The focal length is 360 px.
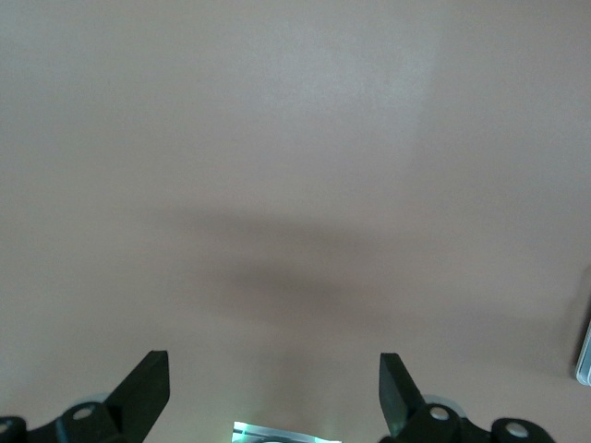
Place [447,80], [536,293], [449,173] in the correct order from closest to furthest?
[447,80] < [449,173] < [536,293]

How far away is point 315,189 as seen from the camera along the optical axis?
53.1cm

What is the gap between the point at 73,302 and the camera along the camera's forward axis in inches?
23.33

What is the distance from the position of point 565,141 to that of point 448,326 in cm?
32.2

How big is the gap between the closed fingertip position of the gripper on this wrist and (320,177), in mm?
388

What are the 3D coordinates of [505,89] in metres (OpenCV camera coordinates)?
(0.284, -0.188, 0.487)

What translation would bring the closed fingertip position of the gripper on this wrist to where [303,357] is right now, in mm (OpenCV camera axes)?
(19, 161, 439)

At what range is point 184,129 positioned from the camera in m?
0.516

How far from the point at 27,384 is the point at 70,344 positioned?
4.86 inches

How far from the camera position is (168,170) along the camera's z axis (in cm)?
53.2

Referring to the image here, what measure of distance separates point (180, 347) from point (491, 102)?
2.010 feet

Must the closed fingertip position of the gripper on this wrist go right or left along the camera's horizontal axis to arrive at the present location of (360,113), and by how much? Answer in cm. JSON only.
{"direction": "right", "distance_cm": 9.8}

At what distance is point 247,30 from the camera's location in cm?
48.0

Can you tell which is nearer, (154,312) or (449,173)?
(449,173)

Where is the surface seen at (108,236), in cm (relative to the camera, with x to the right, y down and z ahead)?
(-29.9, 1.8, 56.1)

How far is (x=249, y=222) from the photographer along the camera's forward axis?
0.547 meters

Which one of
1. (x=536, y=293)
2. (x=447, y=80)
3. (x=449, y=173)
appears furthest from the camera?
(x=536, y=293)

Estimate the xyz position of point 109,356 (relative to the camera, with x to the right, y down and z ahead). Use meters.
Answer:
(-0.328, 0.228, 0.616)

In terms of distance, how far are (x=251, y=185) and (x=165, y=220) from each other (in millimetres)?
146

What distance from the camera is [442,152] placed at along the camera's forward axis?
511 millimetres

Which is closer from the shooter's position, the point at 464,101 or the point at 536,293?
the point at 464,101

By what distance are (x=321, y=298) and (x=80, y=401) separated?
48.0 cm

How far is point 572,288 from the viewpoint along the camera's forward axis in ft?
1.825

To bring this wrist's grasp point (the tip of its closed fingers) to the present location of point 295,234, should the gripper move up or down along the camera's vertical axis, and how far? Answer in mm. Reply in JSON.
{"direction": "up", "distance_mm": 48}

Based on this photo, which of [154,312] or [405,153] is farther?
[154,312]

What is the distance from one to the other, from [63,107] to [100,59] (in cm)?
9.0

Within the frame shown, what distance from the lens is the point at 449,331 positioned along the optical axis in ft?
1.907
